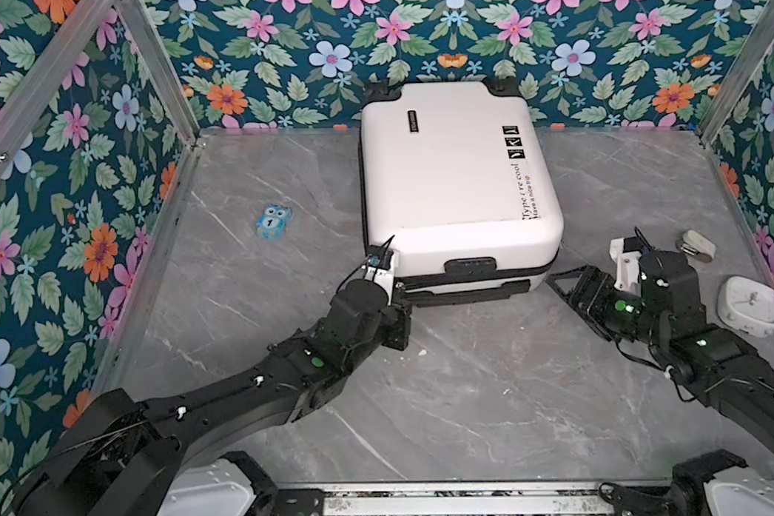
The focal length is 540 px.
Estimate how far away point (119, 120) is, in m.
1.014
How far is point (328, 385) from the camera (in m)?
0.630
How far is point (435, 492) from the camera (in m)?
0.782
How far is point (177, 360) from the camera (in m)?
0.900
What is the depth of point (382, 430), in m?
0.834
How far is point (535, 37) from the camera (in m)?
1.082
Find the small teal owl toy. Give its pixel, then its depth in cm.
(273, 221), 104.9 cm
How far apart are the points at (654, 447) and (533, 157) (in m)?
0.481
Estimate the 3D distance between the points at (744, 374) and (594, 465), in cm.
32.9
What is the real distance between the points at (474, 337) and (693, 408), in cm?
35.7
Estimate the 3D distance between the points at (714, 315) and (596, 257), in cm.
21.6
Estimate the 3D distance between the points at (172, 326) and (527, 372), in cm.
61.0
